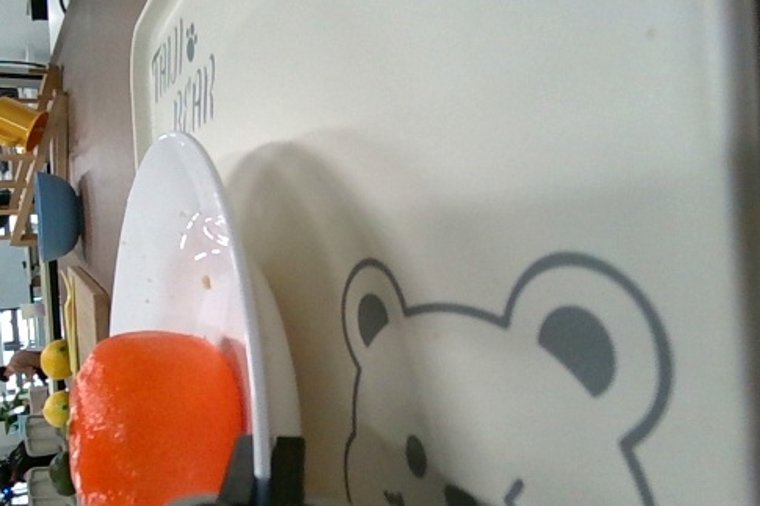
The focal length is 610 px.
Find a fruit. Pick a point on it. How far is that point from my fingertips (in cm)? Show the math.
Where the fingertips would meet: pixel (272, 474), depth ≈ 16.4 cm
Fruit: pixel (55, 364), depth ≈ 103.9 cm
Ahead = object depth − fingertip depth = 103.9 − 16.4 = 87.5 cm
Right of the fingertips ≈ -43.1 cm
Down from the fingertips ≈ 13.1 cm
Distance = √(ahead² + right² + down²) = √(87.5² + (-43.1)² + 13.1²) = 98.4 cm
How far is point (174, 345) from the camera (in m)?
0.22
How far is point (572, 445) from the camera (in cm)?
11.1
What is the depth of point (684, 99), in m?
0.09
